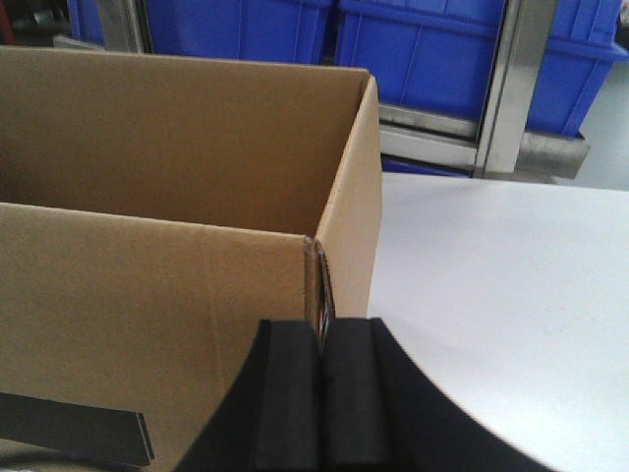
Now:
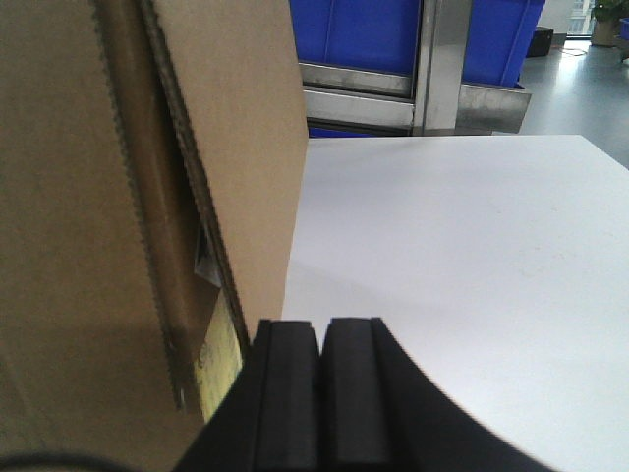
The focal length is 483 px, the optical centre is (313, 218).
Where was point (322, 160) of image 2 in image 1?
[389, 194]
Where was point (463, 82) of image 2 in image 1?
[526, 130]
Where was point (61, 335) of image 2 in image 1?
hidden
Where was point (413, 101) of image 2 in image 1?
[477, 145]
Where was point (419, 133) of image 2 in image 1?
[479, 174]
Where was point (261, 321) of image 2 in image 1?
on the gripper
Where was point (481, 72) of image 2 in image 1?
[544, 118]
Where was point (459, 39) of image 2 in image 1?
[526, 93]
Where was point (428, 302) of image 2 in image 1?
[462, 347]
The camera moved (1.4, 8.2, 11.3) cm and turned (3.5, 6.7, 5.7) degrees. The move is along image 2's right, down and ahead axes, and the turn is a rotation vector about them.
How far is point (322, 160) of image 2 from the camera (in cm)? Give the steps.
Same point in image 1: (389, 194)
Lens distortion: small
Without the rotation = (389, 194) rotated by (-3.5, -6.7, -5.7) degrees = (331, 219)
Disparity in y = 219 - 160 = 59 px
Pixels from centre = 219 - 218 = 1 px
Depth = (focal length × move down - pixels from centre × move ahead) / disparity = (483 × 8.2 - 1 × 11.3) / 59 = (3960.6 - 11.3) / 59 = 3949.3 / 59 = 66.9 cm
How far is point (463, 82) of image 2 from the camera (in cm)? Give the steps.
Same point in image 1: (526, 130)
Lens distortion: small
Without the rotation = (526, 130) rotated by (-3.5, -6.7, -5.7) degrees = (452, 146)
Disparity in y = 146 - 82 = 64 px
Pixels from centre = 146 - 218 = -72 px
Depth = (focal length × move down - pixels from centre × move ahead) / disparity = (483 × 8.2 - (-72) × 11.3) / 64 = (3960.6 - (-813.6)) / 64 = 4774.2 / 64 = 74.6 cm
